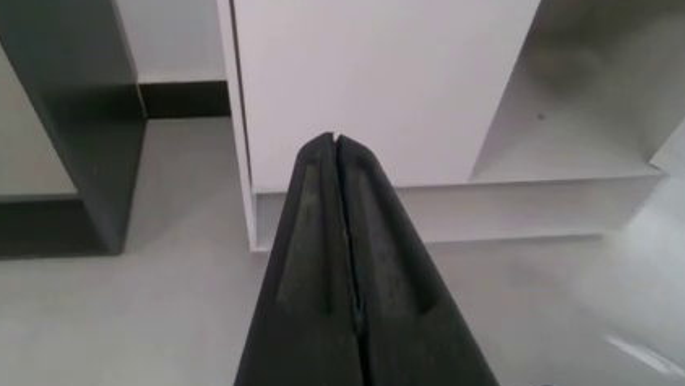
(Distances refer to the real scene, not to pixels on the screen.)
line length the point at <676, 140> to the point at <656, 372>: 309 mm
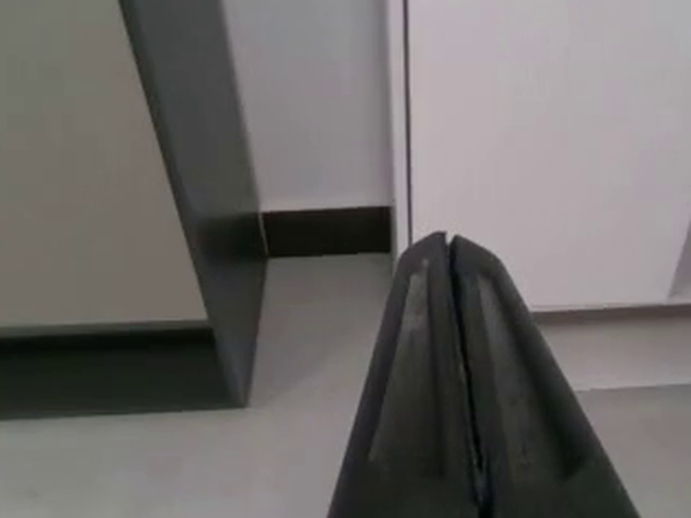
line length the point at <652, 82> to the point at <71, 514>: 745 mm
